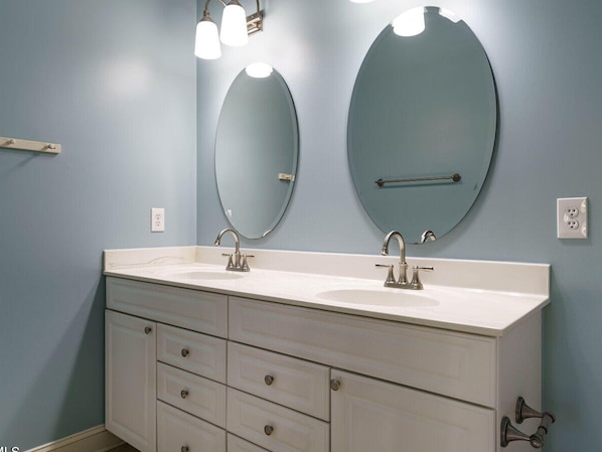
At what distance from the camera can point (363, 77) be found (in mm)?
1615

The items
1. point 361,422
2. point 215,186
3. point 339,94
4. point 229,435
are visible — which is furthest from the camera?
point 215,186

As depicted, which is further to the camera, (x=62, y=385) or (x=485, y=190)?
(x=62, y=385)

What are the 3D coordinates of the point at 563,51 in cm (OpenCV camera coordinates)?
(75, -50, 121)

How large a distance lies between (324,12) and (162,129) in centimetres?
96

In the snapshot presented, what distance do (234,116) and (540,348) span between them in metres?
1.62

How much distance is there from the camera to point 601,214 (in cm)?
115

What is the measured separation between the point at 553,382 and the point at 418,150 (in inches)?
32.5

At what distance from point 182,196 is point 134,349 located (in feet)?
2.72

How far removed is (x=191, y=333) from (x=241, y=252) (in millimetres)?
603

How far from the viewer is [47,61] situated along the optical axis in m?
1.73

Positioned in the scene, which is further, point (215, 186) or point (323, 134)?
point (215, 186)

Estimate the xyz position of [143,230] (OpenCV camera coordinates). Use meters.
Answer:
(-0.76, 0.02, 2.05)

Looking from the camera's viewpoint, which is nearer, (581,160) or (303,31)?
(581,160)

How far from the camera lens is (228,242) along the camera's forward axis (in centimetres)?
212

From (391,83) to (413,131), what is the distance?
0.67ft

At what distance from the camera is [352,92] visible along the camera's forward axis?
1.65 m

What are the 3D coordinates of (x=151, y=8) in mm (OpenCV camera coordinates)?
(-730, -1062, 2088)

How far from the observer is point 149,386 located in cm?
165

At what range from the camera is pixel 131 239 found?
2007 mm

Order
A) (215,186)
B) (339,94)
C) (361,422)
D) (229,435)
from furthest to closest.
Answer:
(215,186) > (339,94) > (229,435) > (361,422)

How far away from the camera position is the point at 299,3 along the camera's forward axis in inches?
72.8

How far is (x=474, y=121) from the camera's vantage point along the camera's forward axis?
4.45 ft
